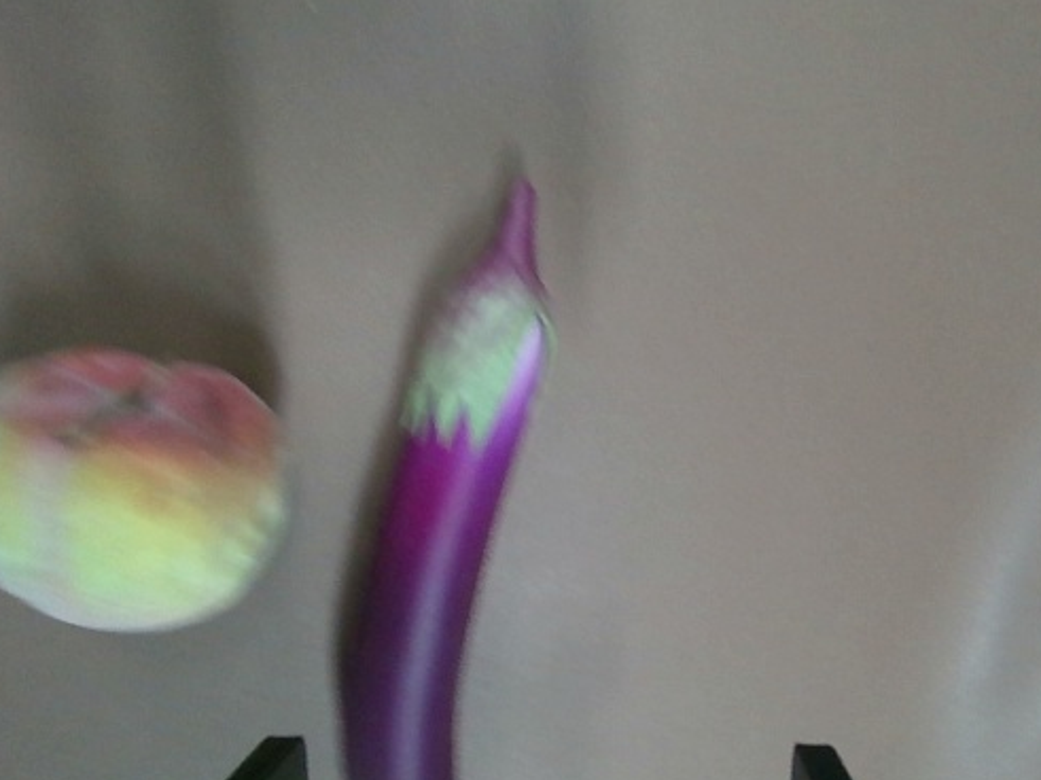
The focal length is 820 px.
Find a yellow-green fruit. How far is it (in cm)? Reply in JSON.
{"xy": [113, 486], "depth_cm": 18.5}
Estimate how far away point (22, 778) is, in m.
0.282
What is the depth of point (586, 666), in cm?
31.9
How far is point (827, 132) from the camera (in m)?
0.264
